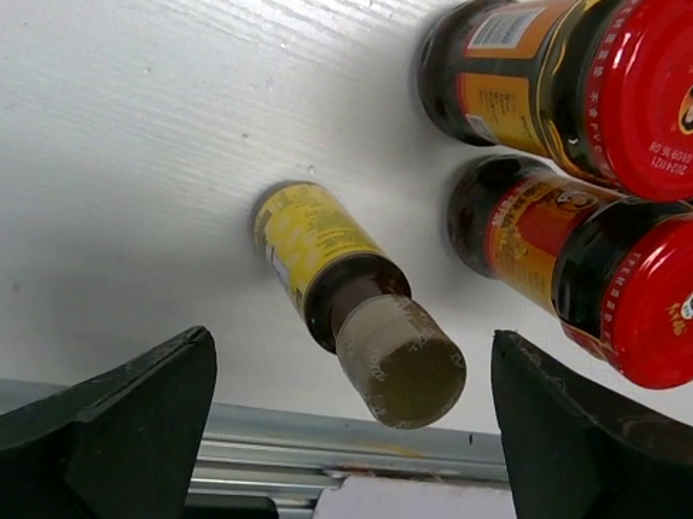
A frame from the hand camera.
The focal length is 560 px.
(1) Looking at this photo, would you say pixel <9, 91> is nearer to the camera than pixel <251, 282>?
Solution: Yes
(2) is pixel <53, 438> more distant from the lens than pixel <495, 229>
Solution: No
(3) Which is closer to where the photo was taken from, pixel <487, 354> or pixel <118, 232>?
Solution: Pixel <118, 232>
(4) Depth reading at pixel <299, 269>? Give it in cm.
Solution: 19.2 cm
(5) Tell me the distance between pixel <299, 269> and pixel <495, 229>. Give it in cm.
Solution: 10.7 cm
